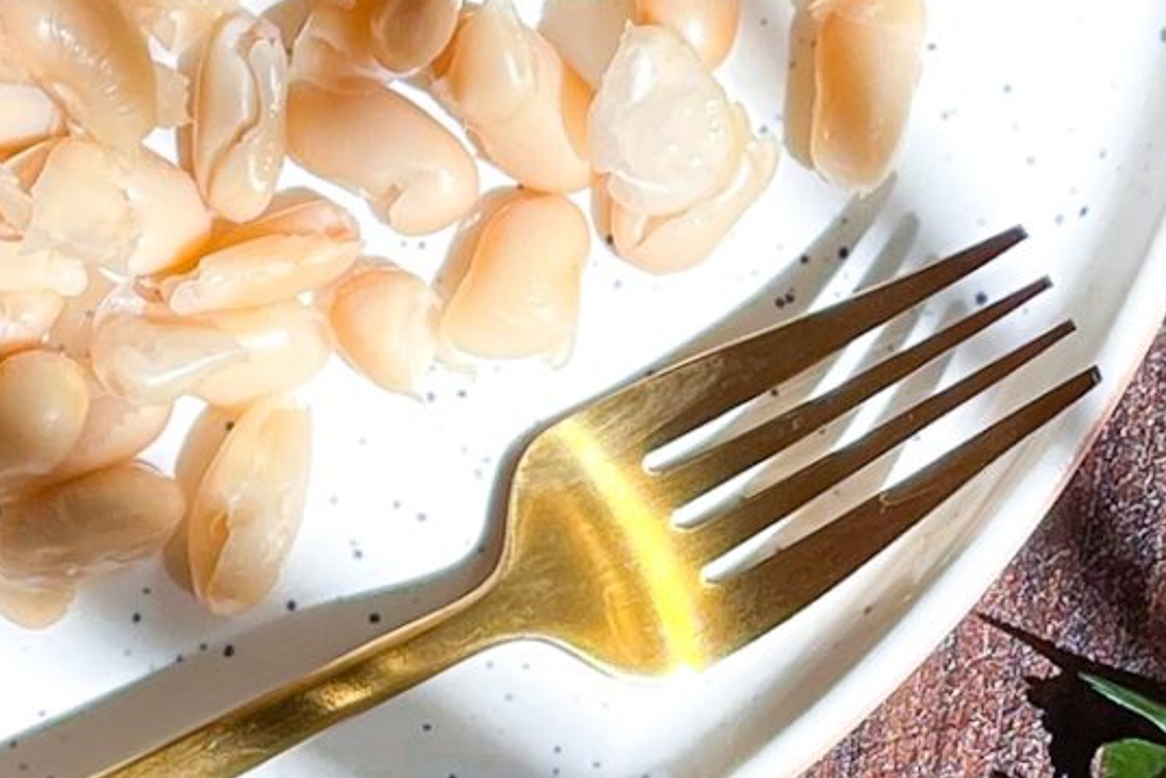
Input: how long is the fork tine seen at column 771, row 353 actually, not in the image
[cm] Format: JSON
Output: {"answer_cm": 4}
